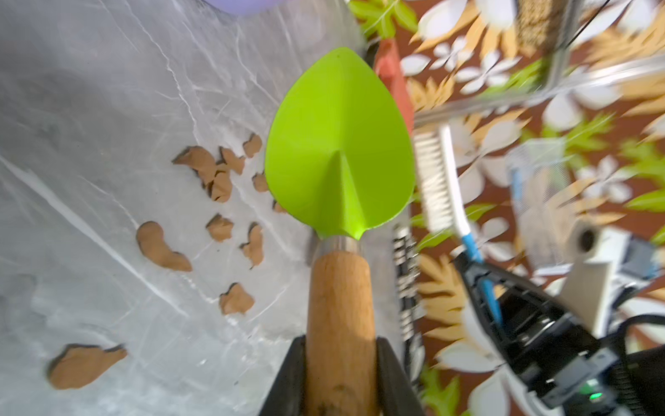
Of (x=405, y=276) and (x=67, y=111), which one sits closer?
(x=67, y=111)

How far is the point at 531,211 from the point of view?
0.698 m

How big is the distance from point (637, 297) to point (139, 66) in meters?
0.901

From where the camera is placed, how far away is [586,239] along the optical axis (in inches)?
9.45

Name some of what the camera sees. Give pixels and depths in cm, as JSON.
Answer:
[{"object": "brush", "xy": [439, 182], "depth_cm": 23.3}, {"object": "heart-shaped blade", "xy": [338, 138], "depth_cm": 13.3}]

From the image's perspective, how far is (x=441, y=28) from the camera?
1.996 ft

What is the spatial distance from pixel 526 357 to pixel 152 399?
27.3cm

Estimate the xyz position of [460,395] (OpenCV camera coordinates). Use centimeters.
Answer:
(31.6, 42.9, 70.7)

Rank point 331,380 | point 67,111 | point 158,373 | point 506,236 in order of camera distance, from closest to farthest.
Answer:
point 331,380, point 67,111, point 158,373, point 506,236

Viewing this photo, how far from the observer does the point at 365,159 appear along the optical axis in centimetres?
13.2

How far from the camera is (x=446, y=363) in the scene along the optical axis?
2.416 feet

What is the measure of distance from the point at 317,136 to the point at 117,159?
0.133 metres

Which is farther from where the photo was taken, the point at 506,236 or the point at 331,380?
the point at 506,236

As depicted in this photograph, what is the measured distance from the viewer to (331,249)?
98 mm

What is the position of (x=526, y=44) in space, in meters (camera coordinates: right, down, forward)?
(0.453, -0.359, 0.636)

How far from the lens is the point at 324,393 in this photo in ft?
0.240

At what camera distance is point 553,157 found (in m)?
0.698

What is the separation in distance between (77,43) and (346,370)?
0.707 ft
